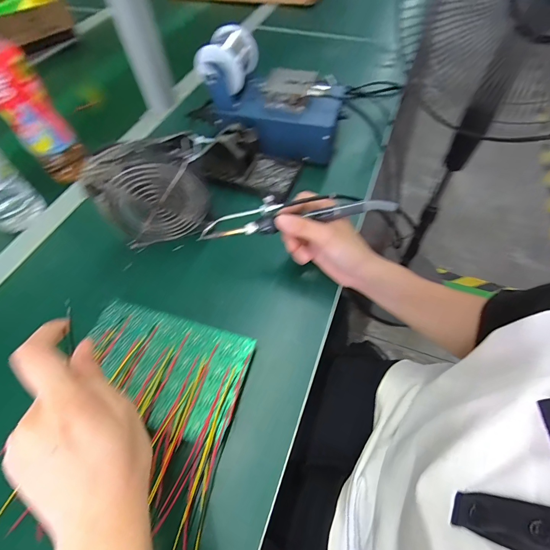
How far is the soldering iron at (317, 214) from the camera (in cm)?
32.8
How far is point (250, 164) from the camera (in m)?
0.400
